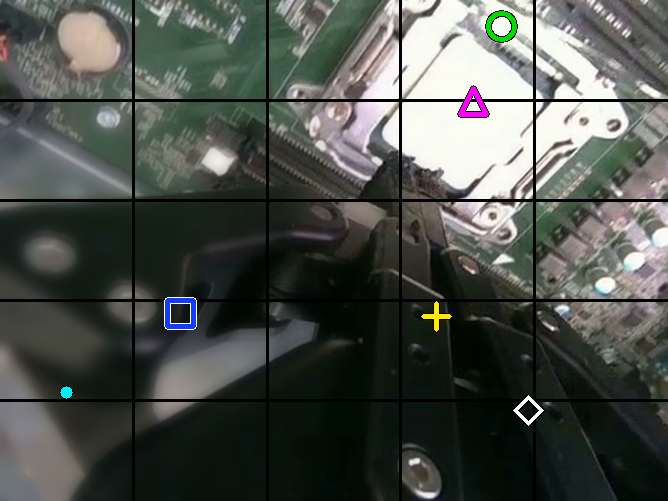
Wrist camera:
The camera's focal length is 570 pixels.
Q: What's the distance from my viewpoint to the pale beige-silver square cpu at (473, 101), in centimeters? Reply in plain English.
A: 18.2 cm or so.
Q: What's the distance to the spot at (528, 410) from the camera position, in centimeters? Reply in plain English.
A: Depth: 8.0 cm.
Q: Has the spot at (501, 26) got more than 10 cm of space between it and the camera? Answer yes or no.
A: yes
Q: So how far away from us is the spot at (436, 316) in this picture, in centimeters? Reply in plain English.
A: 9.4 cm, roughly.
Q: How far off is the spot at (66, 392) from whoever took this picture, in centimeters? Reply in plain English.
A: Its depth is about 7.0 cm.
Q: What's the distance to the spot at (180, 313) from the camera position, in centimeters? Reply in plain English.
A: Roughly 7.5 cm.
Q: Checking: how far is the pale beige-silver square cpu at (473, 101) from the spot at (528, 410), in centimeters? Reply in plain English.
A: My estimate is 12.5 cm.
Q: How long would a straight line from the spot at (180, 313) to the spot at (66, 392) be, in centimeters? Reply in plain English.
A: ~1.6 cm
